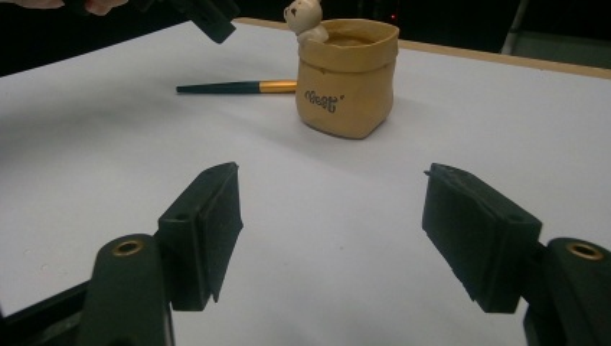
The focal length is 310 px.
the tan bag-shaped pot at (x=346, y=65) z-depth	222 millimetres
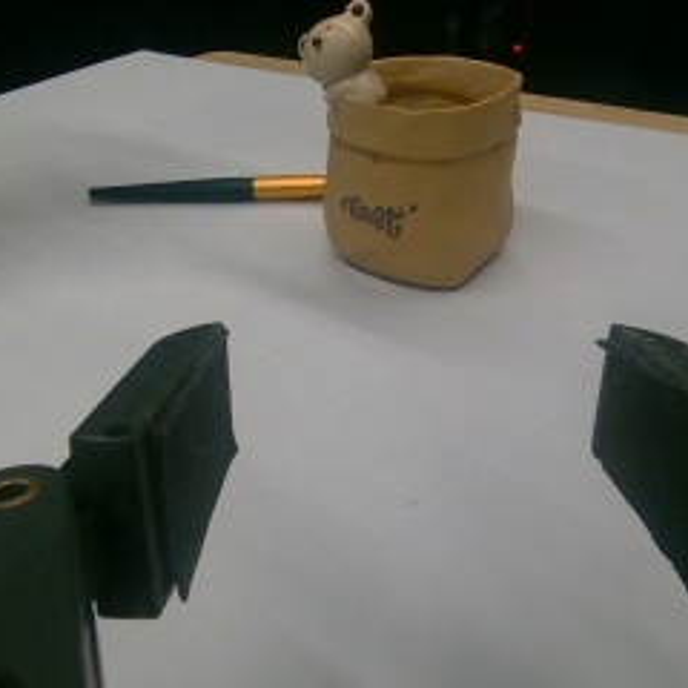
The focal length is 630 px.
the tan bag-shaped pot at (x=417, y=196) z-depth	240 millimetres
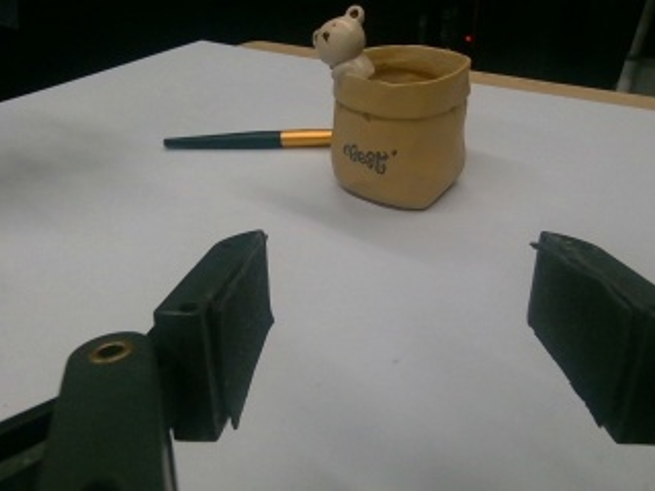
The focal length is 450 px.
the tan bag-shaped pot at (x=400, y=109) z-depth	230 millimetres
